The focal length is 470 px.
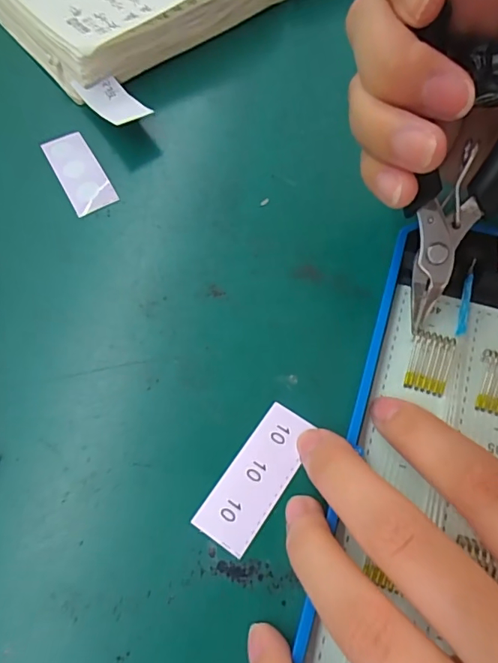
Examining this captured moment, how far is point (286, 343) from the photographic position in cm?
16.6

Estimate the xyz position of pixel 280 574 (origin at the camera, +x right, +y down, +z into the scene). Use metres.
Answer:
(0.009, 0.070, 0.135)

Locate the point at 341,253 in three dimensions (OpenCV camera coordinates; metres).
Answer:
(0.036, -0.031, 0.183)

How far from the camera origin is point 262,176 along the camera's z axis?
201mm

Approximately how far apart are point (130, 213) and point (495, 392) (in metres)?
0.151

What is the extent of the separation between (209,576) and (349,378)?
0.249ft

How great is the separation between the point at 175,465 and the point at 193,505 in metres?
0.014

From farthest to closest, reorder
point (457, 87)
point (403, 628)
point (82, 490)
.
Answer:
point (82, 490) → point (457, 87) → point (403, 628)

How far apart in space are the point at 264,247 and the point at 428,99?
0.078 m

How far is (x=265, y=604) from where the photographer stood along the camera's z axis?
131 mm

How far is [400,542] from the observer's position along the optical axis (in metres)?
0.100

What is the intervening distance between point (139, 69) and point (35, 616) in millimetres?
227

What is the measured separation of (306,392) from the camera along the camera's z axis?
0.159 meters

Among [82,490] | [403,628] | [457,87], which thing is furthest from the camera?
[82,490]

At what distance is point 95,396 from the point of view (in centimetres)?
15.9

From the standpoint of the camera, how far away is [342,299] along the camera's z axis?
174 millimetres

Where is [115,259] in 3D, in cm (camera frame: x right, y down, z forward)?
(-5.2, -2.8, 18.2)

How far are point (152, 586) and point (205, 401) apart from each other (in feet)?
0.186

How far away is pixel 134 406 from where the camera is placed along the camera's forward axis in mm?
157

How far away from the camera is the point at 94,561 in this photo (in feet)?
0.444

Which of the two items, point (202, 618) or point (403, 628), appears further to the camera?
point (202, 618)

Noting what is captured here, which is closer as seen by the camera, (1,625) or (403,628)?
(403,628)

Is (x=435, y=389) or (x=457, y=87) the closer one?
(x=457, y=87)
